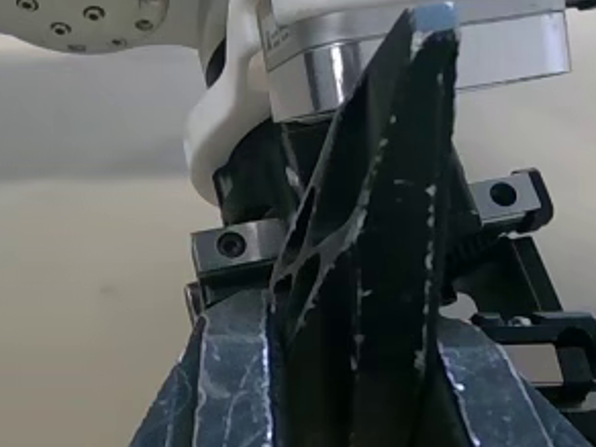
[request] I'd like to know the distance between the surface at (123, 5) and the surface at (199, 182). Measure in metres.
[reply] roughly 0.058 meters
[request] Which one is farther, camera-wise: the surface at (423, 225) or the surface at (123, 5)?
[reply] the surface at (123, 5)
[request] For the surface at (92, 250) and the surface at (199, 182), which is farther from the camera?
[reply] the surface at (92, 250)
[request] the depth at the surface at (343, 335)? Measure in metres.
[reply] roughly 0.075 meters
